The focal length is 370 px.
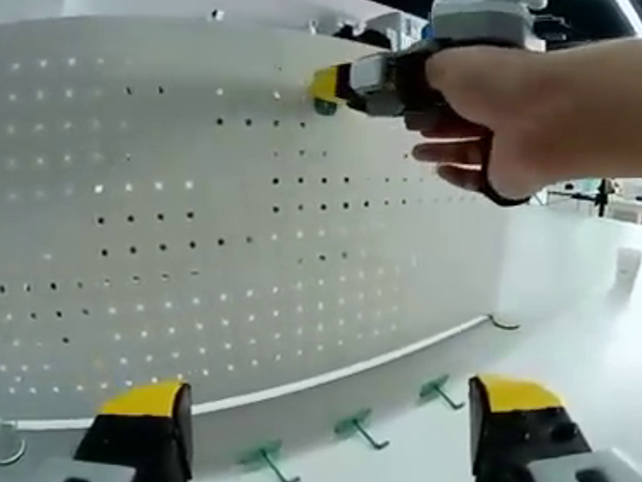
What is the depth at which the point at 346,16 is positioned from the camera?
2.889 m

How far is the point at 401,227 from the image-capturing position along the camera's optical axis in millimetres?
411

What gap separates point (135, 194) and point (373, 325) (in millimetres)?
298

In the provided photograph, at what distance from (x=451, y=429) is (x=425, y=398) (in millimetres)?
57

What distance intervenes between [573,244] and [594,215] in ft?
3.075

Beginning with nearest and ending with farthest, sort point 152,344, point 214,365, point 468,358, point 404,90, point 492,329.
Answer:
point 404,90, point 152,344, point 214,365, point 468,358, point 492,329

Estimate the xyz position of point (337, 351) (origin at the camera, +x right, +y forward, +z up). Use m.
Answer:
(0.018, 0.406, -0.127)

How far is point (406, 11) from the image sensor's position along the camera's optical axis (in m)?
3.088

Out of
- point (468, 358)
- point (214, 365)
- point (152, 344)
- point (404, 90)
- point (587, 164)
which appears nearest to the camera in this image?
point (587, 164)

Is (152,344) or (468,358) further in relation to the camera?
(468,358)

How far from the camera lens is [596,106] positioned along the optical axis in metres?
0.116

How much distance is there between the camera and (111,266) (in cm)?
26.7

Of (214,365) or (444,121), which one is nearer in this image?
(444,121)

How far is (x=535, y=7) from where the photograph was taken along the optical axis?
16.6cm

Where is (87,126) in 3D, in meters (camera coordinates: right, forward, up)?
(-0.183, 0.232, 0.085)

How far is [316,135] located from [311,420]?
0.279 metres

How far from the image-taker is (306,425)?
0.329 m

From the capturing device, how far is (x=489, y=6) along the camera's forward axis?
0.165 metres

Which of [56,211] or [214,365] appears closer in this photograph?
[56,211]

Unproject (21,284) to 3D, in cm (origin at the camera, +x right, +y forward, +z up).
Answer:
(-25.0, 22.8, -4.2)

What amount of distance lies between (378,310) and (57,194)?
0.355 m

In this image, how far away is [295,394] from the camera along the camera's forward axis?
37.9 centimetres
